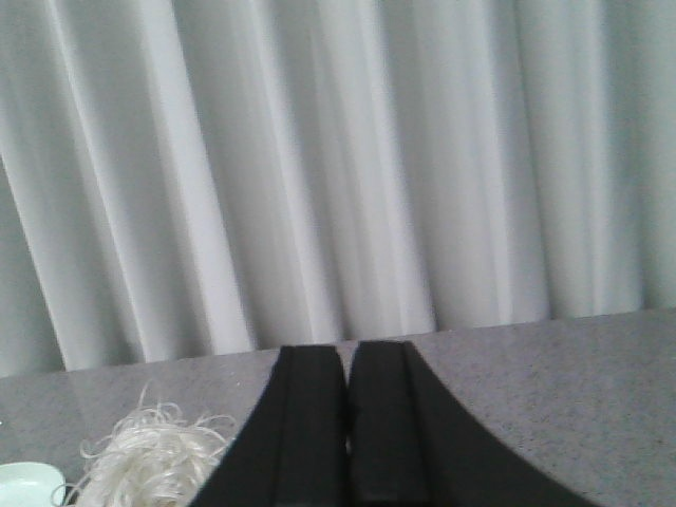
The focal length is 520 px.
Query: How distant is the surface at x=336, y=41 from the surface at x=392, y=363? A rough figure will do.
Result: roughly 24 in
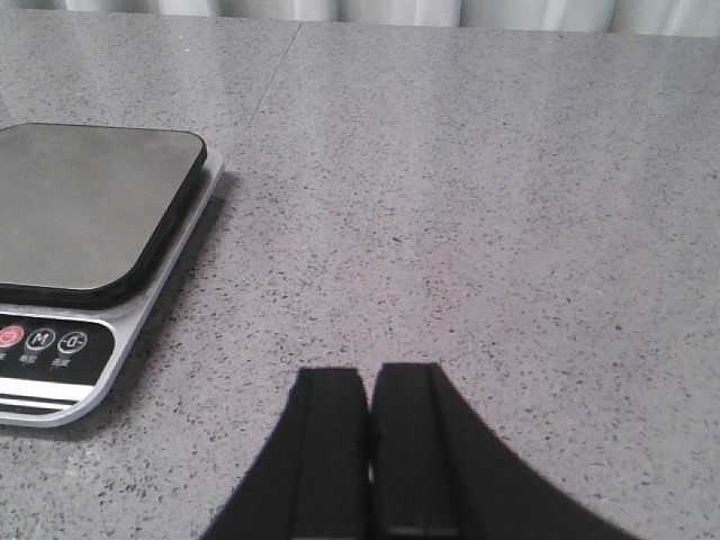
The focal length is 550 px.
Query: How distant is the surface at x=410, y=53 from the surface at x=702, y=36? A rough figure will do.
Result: roughly 12 in
